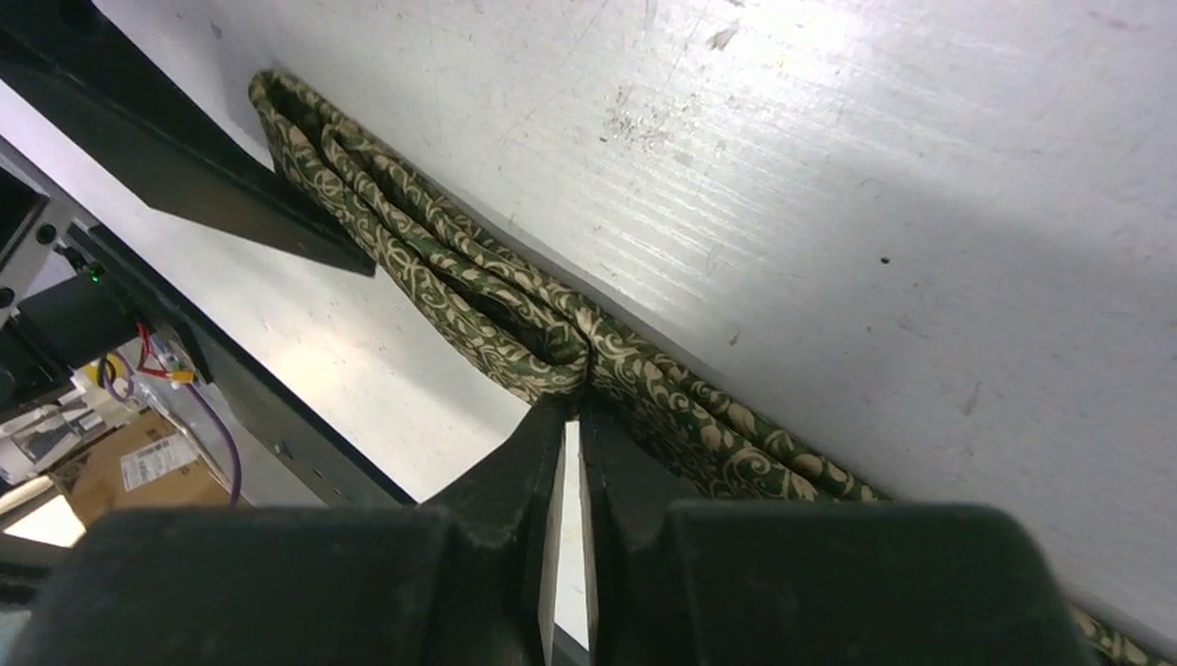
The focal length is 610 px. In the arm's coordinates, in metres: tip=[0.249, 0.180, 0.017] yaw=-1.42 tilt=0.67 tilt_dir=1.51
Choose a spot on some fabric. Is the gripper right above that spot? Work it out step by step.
Fabric: pixel (546, 343)
Going straight down, the gripper lands at: (571, 406)
Gap right in the picture ≈ -0.007 m
Gap up in the picture ≈ 0.018 m
Picture right, in the arm's axes = (cos(yaw), sin(yaw)) = (cos(-1.42), sin(-1.42)) = (0.150, -0.989)
Picture up, in the arm's axes = (-sin(yaw), cos(yaw)) = (0.989, 0.150)
Move = gap right × picture right + gap up × picture up = -0.007 × (0.150, -0.989) + 0.018 × (0.989, 0.150) = (0.017, 0.010) m
New position = tip + move = (0.249, 0.180) + (0.017, 0.010) = (0.266, 0.190) m
Length of the move = √(0.017² + 0.010²) = 0.01972 m
Lined up (within 0.02 m)? 0.01972 < 0.02, so yes
